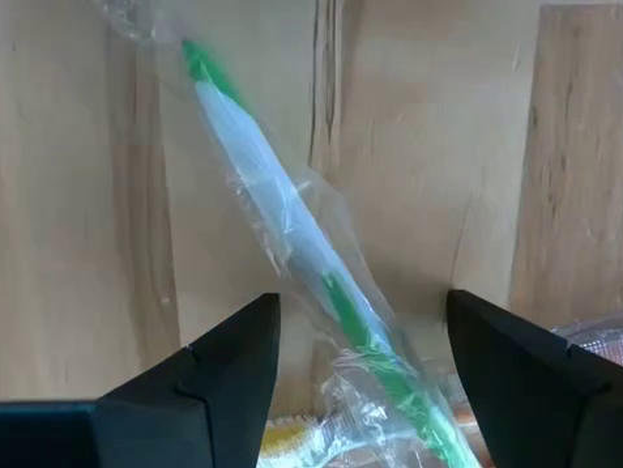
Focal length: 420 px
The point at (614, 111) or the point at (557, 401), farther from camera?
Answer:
the point at (614, 111)
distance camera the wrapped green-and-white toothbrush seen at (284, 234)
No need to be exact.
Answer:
approx. 11 centimetres
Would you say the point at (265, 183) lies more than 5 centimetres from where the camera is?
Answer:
yes
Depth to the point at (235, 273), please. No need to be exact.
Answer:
approx. 11 centimetres
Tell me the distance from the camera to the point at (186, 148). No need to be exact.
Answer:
approx. 10 centimetres
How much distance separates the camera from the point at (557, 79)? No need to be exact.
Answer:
approx. 9 centimetres
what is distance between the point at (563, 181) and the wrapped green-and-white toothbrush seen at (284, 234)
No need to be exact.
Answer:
approx. 7 centimetres
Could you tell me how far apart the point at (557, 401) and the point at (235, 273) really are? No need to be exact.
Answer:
approx. 8 centimetres
